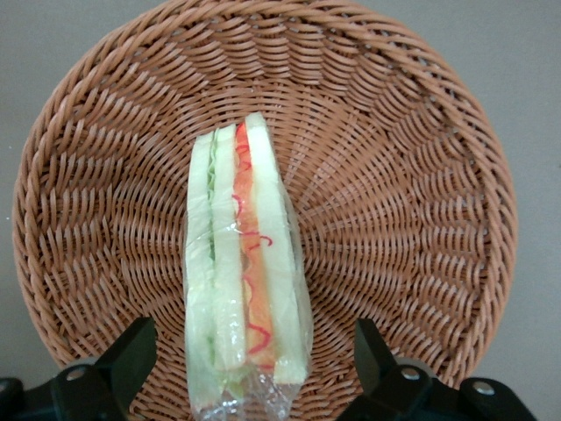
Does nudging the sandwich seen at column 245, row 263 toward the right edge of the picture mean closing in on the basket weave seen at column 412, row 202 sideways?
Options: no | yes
yes
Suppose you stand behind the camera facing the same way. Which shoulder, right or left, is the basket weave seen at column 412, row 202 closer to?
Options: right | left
right
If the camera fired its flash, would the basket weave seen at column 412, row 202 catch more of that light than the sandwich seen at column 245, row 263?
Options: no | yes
no
